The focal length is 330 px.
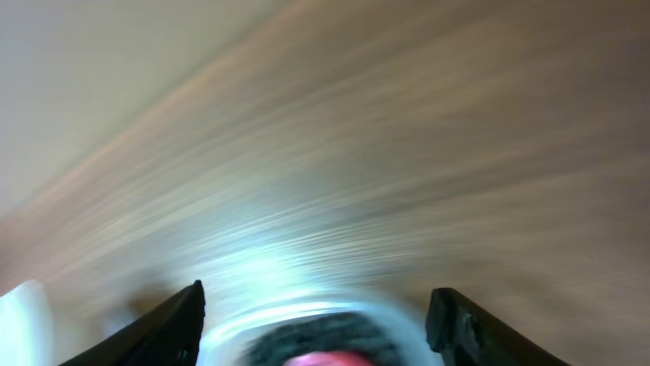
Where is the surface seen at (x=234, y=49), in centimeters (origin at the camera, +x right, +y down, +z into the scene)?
(-10.0, -15.2, 37.6)

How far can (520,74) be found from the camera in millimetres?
207

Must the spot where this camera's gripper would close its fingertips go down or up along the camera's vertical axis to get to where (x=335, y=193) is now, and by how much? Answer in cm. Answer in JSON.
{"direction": "up", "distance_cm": 2.6}

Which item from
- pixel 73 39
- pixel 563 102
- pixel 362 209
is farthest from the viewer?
pixel 73 39

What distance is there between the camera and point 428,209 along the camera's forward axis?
223mm

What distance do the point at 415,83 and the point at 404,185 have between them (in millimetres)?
77

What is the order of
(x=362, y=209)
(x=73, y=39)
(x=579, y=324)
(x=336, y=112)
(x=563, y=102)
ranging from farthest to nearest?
(x=73, y=39)
(x=336, y=112)
(x=362, y=209)
(x=563, y=102)
(x=579, y=324)

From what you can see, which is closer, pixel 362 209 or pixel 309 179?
pixel 362 209

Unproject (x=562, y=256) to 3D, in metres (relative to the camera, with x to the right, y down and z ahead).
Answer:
(0.132, 0.041, 0.178)

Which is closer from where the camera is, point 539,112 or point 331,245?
point 539,112

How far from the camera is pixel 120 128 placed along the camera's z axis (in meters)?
0.490

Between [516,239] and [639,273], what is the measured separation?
0.176 ft

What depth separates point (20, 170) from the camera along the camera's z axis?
1.813 ft

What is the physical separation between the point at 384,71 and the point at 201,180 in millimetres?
227

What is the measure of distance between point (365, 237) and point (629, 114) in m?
0.168

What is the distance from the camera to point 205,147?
0.371 m

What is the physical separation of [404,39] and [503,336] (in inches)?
9.48

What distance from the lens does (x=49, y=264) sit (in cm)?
54.7

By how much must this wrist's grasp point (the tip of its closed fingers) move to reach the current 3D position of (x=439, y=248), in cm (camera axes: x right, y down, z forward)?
(7.7, 0.8, 11.9)

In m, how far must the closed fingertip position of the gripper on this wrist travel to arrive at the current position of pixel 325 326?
0.138

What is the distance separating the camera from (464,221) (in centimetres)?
20.9

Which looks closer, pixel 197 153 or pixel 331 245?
pixel 331 245

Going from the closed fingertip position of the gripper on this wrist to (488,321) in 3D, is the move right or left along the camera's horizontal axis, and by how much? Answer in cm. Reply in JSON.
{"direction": "right", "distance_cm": 3.6}

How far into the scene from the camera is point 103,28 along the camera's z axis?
336 millimetres

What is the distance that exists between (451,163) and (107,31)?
1.190 ft

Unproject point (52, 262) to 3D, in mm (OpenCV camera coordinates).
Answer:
(-449, 134, 544)

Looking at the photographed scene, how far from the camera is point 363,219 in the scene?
24.8 centimetres
